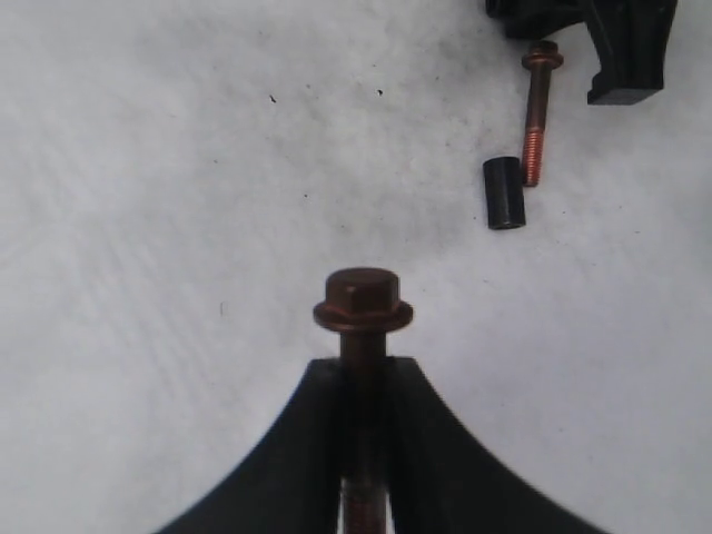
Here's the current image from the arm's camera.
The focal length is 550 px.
The camera sees the loose copper bolt at pixel column 534, row 124 at a depth of 279 mm.
The scene depth at the loose black sleeve at pixel column 503, row 193 is 264 mm.
Measured from the camera, the closer of the point at column 329, row 289 and the point at column 196, row 288 is the point at column 329, row 289.
When the point at column 592, row 68 and the point at column 428, row 411 are compared by camera distance, the farther is the point at column 592, row 68.
